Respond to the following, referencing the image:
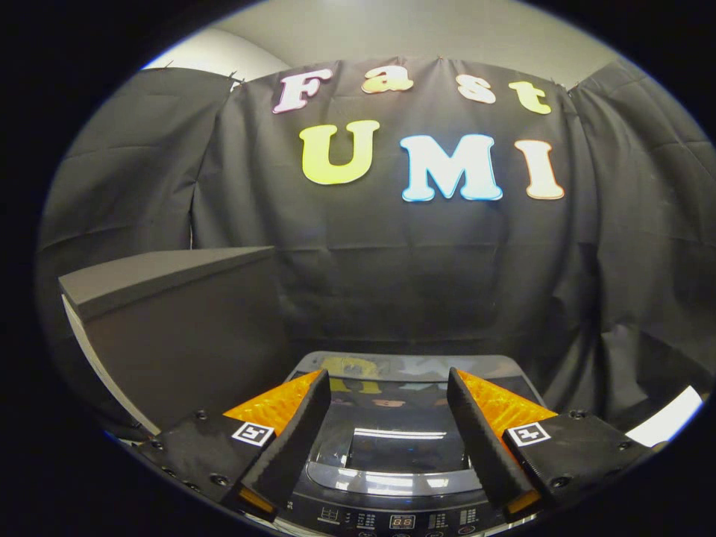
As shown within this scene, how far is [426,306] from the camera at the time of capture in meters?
0.84

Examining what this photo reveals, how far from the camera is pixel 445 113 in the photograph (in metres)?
0.73

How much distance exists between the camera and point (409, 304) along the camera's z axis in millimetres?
853

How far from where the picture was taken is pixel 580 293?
0.66 metres

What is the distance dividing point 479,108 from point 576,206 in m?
0.59

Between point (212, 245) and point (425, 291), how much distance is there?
0.87m

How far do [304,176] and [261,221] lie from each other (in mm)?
258

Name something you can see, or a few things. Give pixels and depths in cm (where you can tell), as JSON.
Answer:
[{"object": "washing machine", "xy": [388, 507]}, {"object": "black cloth wall", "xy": [433, 283], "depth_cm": 82.4}, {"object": "dark grey box-like cabinet", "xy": [180, 328]}]

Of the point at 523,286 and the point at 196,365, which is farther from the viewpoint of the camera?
the point at 523,286

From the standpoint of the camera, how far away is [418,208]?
80.6cm

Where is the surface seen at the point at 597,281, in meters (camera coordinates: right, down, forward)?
(0.860, 0.041, 0.564)

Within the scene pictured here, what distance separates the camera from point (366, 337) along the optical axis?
903mm

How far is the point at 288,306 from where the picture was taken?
0.93m

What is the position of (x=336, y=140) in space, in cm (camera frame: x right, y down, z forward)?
(-10.5, -58.2, 84.9)

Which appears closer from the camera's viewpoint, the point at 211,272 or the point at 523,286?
the point at 211,272

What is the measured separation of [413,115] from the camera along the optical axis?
76.7 centimetres

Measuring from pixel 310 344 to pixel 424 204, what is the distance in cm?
75.2
